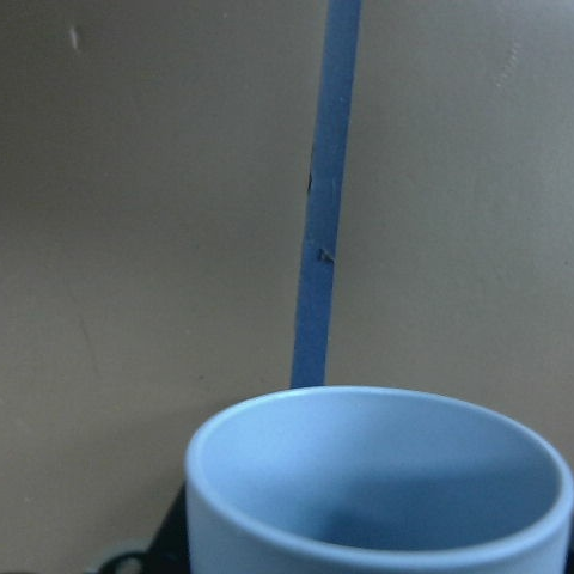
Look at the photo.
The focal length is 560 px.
Q: Up or down, in the image from the gripper's camera, to point the fingers at the cup @ column 317, row 478?
A: Needs to go up.
Q: Looking at the image, is the cup @ column 317, row 478 situated on the gripper's left or right?
A: Left, no doubt.
